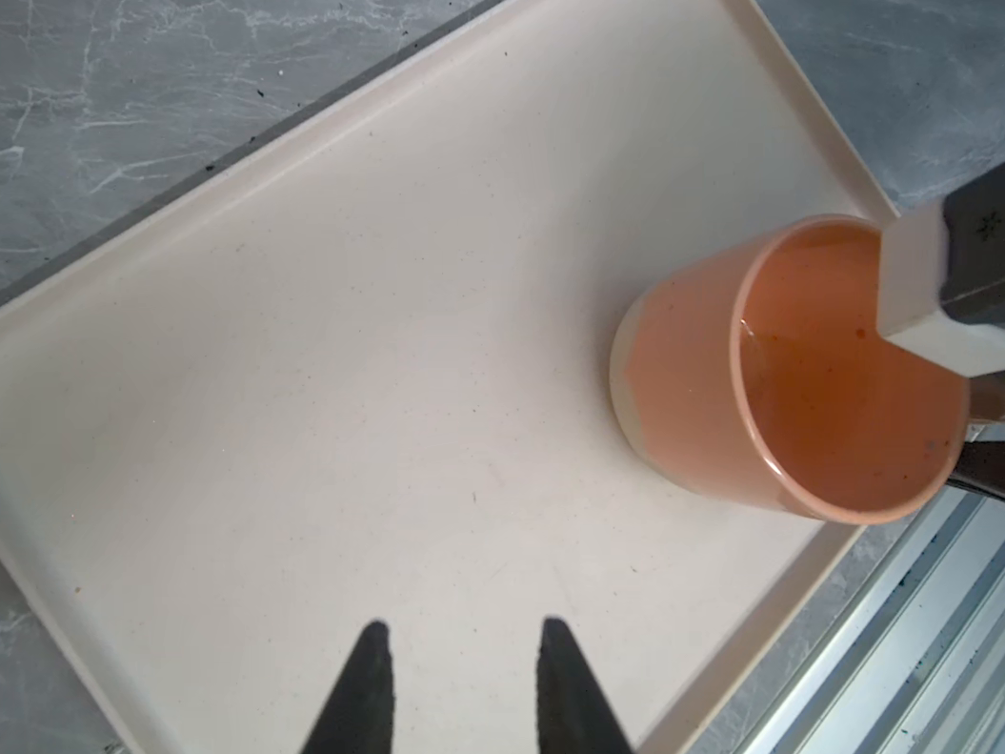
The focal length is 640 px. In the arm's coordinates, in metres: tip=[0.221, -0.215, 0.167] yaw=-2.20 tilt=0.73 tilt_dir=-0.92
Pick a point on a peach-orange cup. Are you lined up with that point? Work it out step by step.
Peach-orange cup: pixel (866, 404)
Where the gripper would land, going straight down: (357, 534)
Gap right in the image ≈ 0.176 m
Gap up in the image ≈ 0.042 m
Image right, in the arm's axes = (cos(yaw), sin(yaw)) = (cos(-2.20), sin(-2.20)) = (-0.589, -0.808)
Image up, in the arm's axes = (-sin(yaw), cos(yaw)) = (0.808, -0.589)
Move = gap right · image right + gap up · image up = 0.176 · (-0.589, -0.808) + 0.042 · (0.808, -0.589) = (-0.070, -0.167) m
Target = tip + move = (0.221, -0.215) + (-0.070, -0.167) = (0.151, -0.382) m
Length of the move = √((-0.070)² + (-0.167)²) = 0.181 m
Lined up (within 0.02 m)? 0.181 ≥ 0.02, so no
